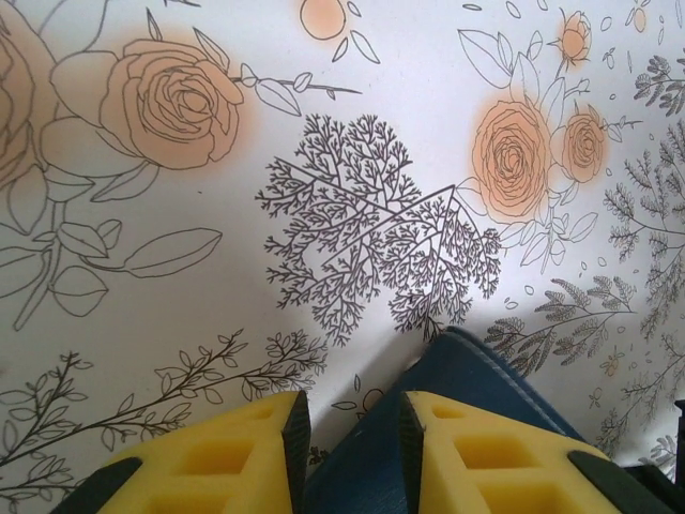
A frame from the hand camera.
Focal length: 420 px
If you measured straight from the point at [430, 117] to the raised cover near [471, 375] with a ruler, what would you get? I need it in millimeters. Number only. 74
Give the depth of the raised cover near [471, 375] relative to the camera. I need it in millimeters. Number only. 113
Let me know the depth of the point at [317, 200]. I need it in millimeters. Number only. 104
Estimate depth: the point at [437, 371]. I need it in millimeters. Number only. 116
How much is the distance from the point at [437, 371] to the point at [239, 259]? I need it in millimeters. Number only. 62
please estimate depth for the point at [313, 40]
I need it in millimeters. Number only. 100
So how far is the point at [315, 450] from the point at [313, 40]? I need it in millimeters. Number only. 104
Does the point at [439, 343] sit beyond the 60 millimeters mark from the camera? yes
